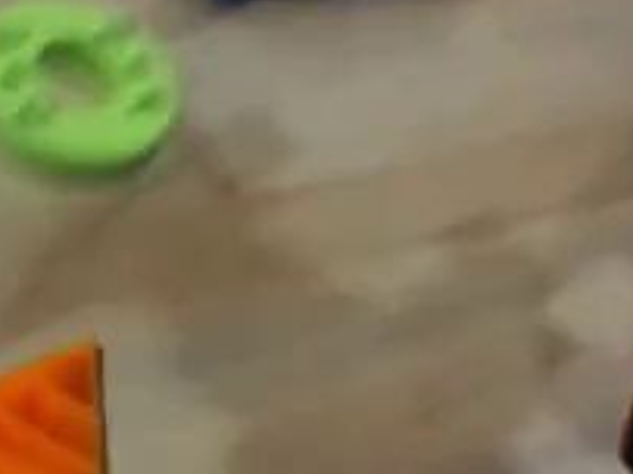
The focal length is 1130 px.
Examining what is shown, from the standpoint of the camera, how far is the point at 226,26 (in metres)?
0.558

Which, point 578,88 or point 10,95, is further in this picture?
point 578,88

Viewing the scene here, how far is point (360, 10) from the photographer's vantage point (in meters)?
0.606

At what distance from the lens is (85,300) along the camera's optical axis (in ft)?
1.446

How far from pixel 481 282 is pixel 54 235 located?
7.90 inches

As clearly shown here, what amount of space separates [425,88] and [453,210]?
0.073 m

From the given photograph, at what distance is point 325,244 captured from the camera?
510 mm

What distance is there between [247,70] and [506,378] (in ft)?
0.607

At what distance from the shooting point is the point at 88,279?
44.7 cm

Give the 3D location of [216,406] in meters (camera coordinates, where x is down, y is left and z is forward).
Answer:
(0.066, 0.039, 0.441)

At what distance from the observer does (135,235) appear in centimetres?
46.8

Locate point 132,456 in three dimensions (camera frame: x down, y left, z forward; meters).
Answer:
(0.082, 0.068, 0.414)

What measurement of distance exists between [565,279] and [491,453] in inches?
4.35

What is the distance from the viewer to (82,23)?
1.613ft

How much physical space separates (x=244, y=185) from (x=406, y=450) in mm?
135

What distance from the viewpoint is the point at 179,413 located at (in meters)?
0.432

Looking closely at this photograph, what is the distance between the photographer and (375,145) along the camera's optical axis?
558 mm

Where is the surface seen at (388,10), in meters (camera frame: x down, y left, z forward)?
(-0.115, -0.034, 0.615)

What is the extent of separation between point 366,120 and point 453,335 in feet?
0.382
